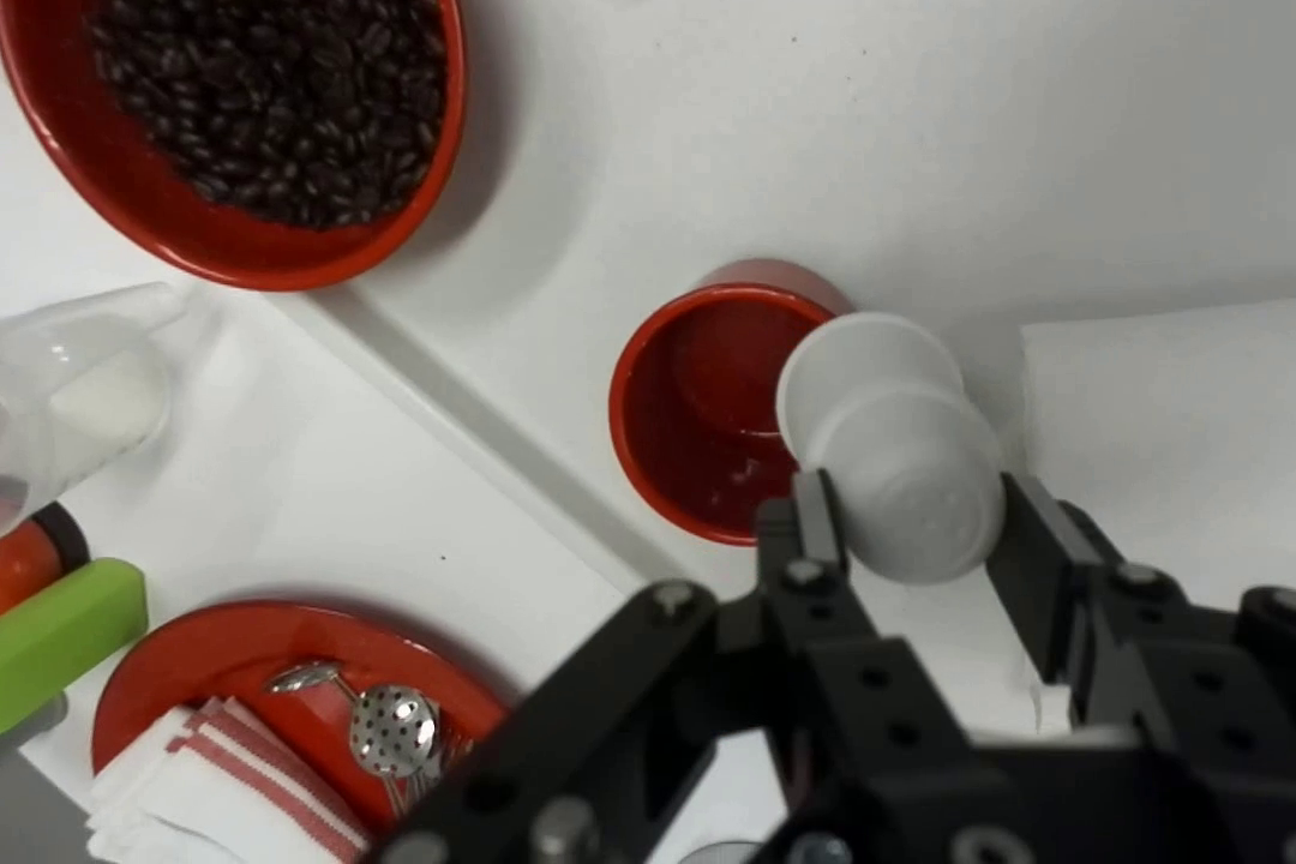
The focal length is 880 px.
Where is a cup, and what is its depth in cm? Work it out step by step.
Location: (879, 421)
Edge pixels: (834, 486), (970, 403)
Span in the image = √((970 - 834)² + (486 - 403)²) = 159 px
Actual span ≈ 3.2 cm
Distance = focal length · actual span / span in the image = 880 · 3.2 / 159 = 17.7 cm
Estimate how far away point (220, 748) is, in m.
0.44
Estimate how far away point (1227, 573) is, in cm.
34.1
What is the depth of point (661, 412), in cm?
33.6
